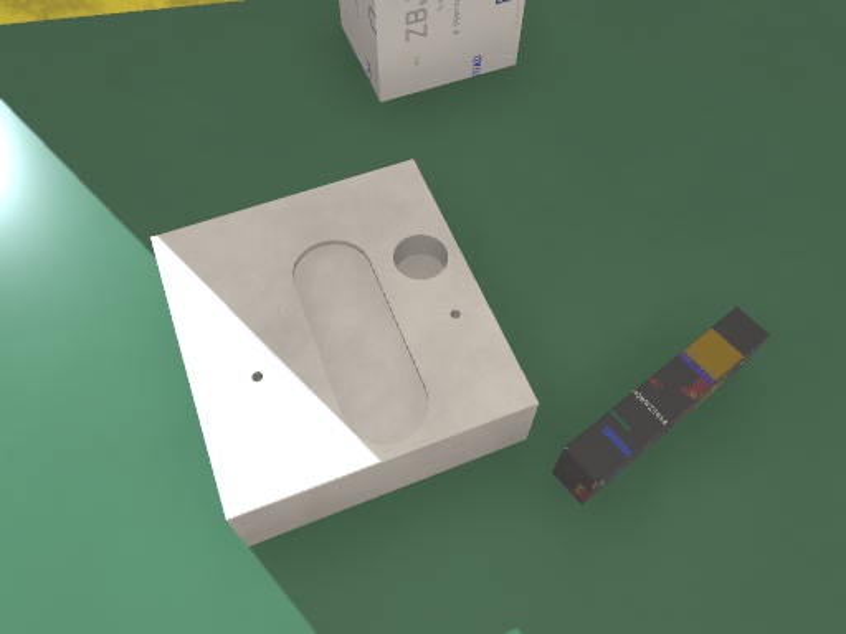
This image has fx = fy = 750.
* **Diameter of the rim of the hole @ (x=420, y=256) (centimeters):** 2.5
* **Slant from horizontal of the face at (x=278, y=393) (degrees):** 0
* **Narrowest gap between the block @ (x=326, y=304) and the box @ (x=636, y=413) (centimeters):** 1.9
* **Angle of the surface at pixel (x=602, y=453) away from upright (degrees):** 90
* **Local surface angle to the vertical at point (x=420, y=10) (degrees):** 0
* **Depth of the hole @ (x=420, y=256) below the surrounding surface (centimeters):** 1.6
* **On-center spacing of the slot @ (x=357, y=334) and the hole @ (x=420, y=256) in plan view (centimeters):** 4.9
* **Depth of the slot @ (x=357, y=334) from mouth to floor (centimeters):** 0.3
